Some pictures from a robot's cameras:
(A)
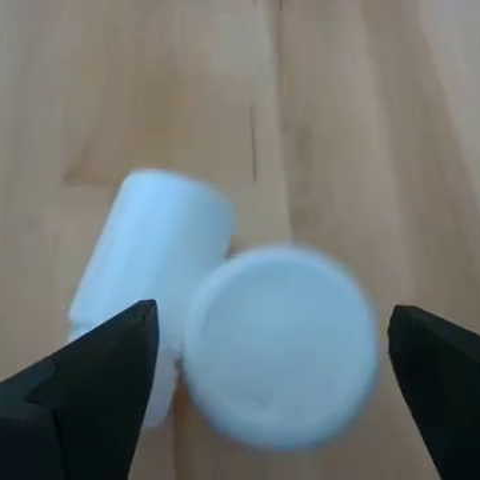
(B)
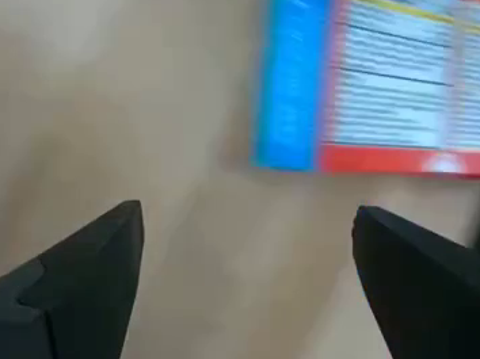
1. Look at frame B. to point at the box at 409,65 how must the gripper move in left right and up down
right: 0.068 metres, up: 0.026 metres
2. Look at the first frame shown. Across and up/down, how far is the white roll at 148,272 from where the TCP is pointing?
left: 0.034 metres, up: 0.007 metres
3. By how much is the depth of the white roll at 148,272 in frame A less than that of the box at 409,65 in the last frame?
0.052 metres
